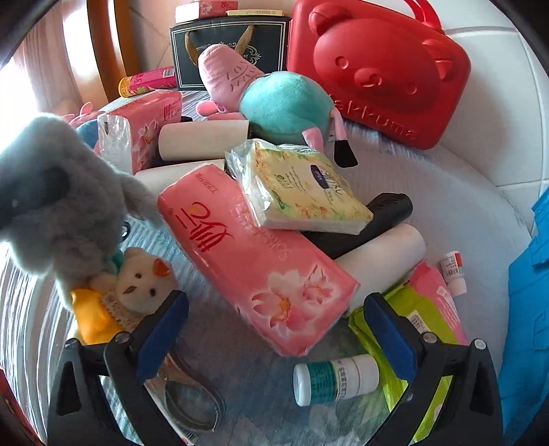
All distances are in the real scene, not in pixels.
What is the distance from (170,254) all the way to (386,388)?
0.750ft

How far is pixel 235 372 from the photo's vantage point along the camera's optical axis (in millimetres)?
140

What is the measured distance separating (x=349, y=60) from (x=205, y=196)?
287 millimetres

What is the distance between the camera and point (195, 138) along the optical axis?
0.196 meters

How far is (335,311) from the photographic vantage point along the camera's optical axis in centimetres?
8.3

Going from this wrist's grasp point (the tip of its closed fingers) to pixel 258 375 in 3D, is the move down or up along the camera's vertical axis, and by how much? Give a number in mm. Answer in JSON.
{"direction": "down", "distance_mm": 77}

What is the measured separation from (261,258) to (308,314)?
0.106 ft

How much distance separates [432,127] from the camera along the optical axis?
240 mm

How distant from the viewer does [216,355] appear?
0.147 meters

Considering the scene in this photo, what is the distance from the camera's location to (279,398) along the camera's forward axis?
13.0 centimetres

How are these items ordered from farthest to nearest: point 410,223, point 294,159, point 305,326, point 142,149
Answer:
point 410,223, point 142,149, point 294,159, point 305,326

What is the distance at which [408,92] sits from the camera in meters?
0.209

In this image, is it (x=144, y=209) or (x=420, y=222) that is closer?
(x=144, y=209)

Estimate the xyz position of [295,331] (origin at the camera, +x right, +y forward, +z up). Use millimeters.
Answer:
(8, 78, -40)

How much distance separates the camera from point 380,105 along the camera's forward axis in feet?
0.843

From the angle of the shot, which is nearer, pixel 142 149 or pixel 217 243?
pixel 217 243

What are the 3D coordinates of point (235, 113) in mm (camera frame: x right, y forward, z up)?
(-46, 220, 142)

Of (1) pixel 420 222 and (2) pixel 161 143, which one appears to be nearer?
(2) pixel 161 143

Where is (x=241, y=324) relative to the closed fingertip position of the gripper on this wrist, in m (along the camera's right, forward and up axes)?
(-0.028, 0.033, -0.039)

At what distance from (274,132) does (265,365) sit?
219 millimetres

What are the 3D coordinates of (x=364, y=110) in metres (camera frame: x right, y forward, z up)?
(0.147, 0.280, 0.199)

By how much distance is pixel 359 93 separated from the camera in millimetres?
255

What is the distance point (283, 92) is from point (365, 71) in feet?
0.514

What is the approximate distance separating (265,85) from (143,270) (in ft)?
0.668

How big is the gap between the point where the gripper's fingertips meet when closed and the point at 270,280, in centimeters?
4.3

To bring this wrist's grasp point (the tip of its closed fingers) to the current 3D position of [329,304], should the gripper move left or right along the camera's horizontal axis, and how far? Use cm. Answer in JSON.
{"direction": "right", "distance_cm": 2.2}

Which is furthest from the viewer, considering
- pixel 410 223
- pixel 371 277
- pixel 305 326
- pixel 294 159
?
pixel 410 223
